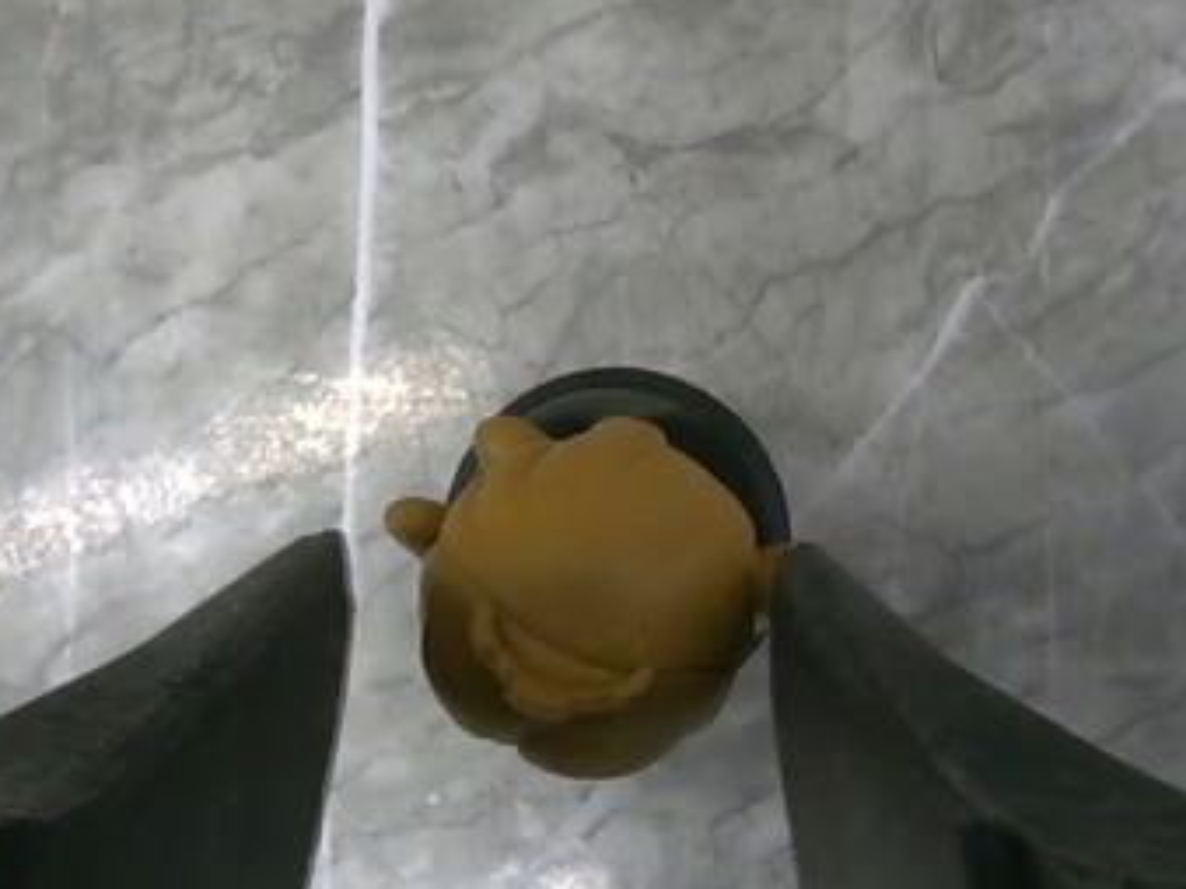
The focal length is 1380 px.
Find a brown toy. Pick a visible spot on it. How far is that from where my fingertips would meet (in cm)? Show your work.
Where the fingertips would meet: pixel (551, 581), depth ≈ 14.9 cm
Brown toy: pixel (593, 582), depth ≈ 13.8 cm
Ahead = object depth − fingertip depth = 13.8 − 14.9 = -1.1 cm
Right of the fingertips ≈ 0.5 cm
Down from the fingertips ≈ -0.1 cm
Straight-line distance = √(ahead² + right² + down²) = √((-1.1)² + 0.5² + (-0.1)²) = 1.2 cm
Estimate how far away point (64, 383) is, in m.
0.197
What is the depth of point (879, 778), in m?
0.087
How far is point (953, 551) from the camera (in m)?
0.183
